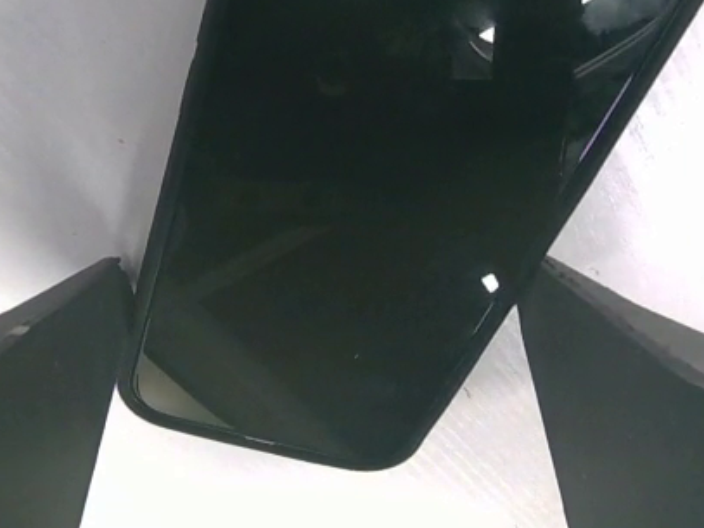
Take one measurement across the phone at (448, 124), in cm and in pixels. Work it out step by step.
True size ≈ 7.9 cm
Edges: (196, 54), (599, 166)
Size in pixels = sqrt((599 - 196)^2 + (166 - 54)^2) = 418 px
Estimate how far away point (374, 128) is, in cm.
12.5
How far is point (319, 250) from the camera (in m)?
0.139
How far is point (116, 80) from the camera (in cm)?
12.5
